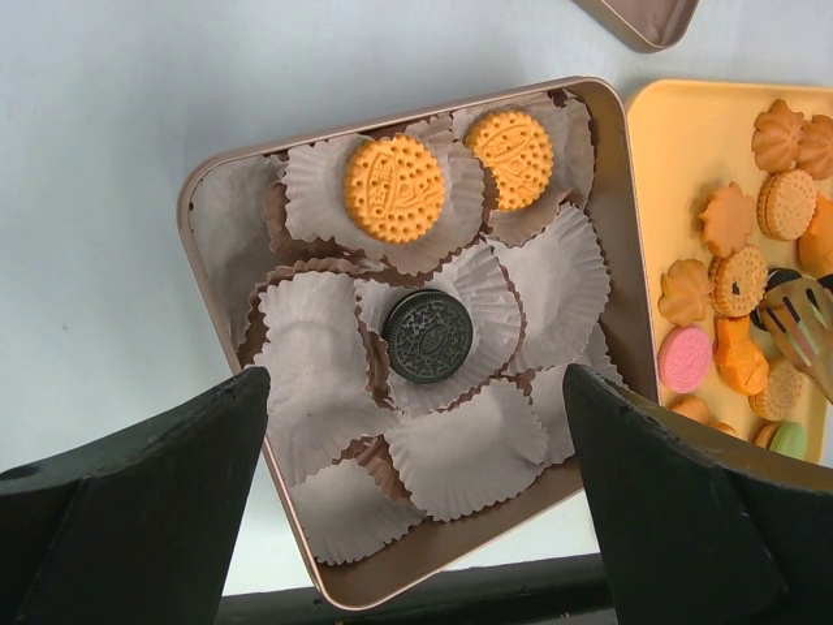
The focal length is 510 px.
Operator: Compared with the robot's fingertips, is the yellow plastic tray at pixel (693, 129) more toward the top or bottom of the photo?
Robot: Top.
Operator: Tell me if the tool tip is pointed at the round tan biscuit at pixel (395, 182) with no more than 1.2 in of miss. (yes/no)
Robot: Yes.
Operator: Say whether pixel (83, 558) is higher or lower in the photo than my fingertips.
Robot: Lower.
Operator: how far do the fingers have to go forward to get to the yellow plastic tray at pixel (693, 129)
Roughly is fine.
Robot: About 8 in.
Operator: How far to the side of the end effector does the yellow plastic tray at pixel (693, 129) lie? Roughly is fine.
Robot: 7 in right.
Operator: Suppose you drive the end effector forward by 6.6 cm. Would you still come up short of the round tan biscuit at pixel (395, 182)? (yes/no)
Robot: Yes.
